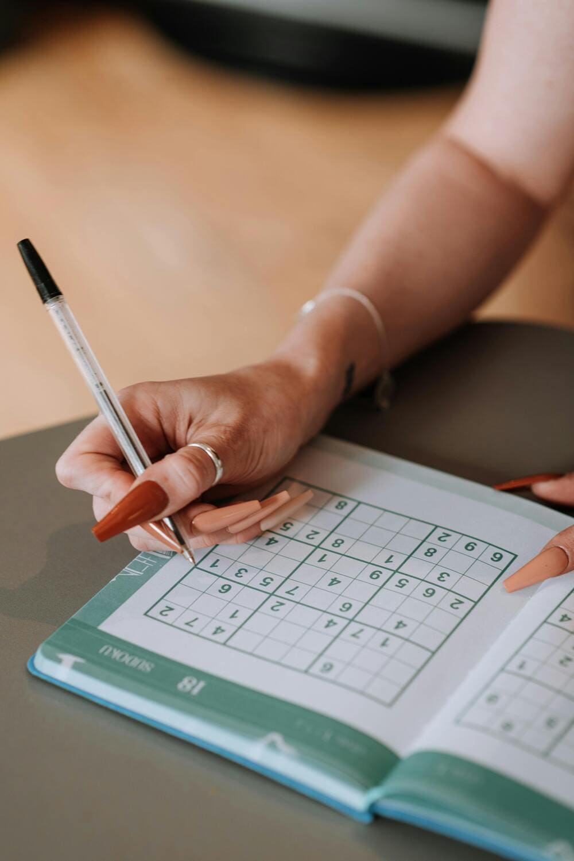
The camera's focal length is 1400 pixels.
Input: Actual length of the black pen cap, please. Use mm. Return JSON.
Output: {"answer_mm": 25}
Input: What's the biggest dimension of the ballpoint pen located at x=98, y=384? Use mm. Return JSON.
Output: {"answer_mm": 138}
Input: Measure the width of the thin gold bracelet from the image. Use mm. Return JSON.
Output: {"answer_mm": 56}
Input: I want to know how far the thin gold bracelet located at x=375, y=315 is from the ballpoint pen located at x=98, y=384. Use mm. Return JSON.
Output: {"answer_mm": 169}
Input: In this image, is the ballpoint pen located at x=98, y=384 narrower than 20 millimeters? Return JSON.
Output: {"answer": true}
Input: Give me the depth of the ballpoint pen located at x=98, y=384. Use mm. Return JSON.
Output: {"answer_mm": 532}
